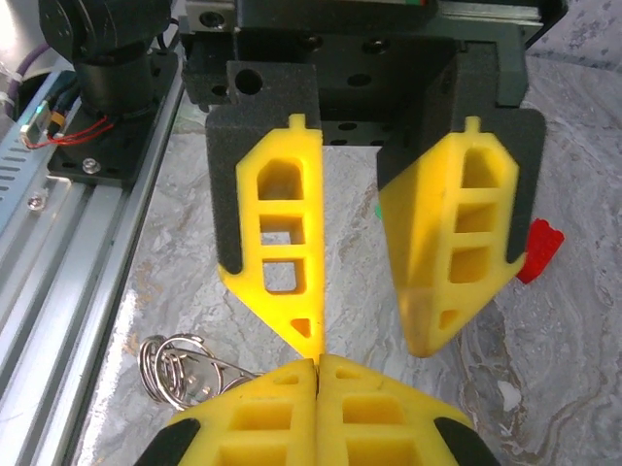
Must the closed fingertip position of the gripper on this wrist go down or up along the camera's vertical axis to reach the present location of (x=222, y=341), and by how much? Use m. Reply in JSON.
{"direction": "down", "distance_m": 0.041}

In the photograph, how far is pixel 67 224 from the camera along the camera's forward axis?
296 millimetres

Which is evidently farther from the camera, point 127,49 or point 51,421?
point 127,49

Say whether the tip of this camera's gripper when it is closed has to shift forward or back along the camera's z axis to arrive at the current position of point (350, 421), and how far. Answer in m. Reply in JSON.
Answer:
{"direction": "back", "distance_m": 0.022}

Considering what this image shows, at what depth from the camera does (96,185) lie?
323 mm

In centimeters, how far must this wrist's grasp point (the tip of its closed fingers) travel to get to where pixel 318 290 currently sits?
2.1

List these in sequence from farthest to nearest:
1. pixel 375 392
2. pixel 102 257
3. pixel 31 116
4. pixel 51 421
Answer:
1. pixel 31 116
2. pixel 102 257
3. pixel 51 421
4. pixel 375 392

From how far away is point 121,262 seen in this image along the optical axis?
11.41 inches

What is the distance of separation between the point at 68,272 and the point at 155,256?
0.06 metres

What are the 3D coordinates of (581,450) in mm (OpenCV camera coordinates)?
(193, 157, 270)

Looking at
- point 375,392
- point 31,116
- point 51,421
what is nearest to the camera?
point 375,392

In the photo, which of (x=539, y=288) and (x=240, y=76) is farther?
(x=539, y=288)

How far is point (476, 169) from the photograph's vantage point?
0.10 metres

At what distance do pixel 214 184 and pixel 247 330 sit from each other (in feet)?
0.68

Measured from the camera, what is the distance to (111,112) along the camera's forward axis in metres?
0.34

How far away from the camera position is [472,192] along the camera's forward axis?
9.4 cm

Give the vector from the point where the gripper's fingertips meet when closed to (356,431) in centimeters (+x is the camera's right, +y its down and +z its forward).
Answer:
(0.6, -0.4, -3.3)

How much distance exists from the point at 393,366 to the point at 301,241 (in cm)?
21.8

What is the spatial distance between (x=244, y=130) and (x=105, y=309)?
0.781 feet

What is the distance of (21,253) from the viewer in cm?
27.6

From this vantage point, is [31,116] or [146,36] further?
[31,116]

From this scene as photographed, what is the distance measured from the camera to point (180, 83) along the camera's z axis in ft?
1.36

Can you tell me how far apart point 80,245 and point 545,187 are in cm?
47.0

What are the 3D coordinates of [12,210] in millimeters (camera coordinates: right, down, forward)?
(-235, -18, 294)

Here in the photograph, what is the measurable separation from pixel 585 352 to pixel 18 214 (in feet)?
1.56

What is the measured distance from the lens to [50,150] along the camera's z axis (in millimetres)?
331

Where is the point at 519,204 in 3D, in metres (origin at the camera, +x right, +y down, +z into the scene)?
(0.053, -0.007, 0.096)
